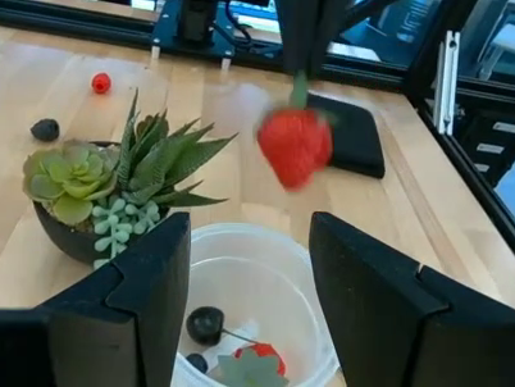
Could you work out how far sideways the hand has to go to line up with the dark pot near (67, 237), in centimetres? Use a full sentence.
Laterally, the dark pot near (67, 237) lies away from the gripper tips by 11.4 centimeters to the left.

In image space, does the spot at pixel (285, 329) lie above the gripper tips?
No.

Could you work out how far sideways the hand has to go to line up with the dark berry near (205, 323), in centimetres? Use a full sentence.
Laterally, the dark berry near (205, 323) lies away from the gripper tips by 1.7 centimeters to the left.

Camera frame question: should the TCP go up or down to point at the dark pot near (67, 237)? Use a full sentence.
As shown by the wrist cam, the gripper reaches the dark pot near (67, 237) in aim by moving down.

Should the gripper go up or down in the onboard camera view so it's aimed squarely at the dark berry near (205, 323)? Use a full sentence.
Pointing the TCP at the dark berry near (205, 323) means moving it in the image down.

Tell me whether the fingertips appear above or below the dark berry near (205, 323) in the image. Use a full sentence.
The fingertips appear above the dark berry near (205, 323) in the image.

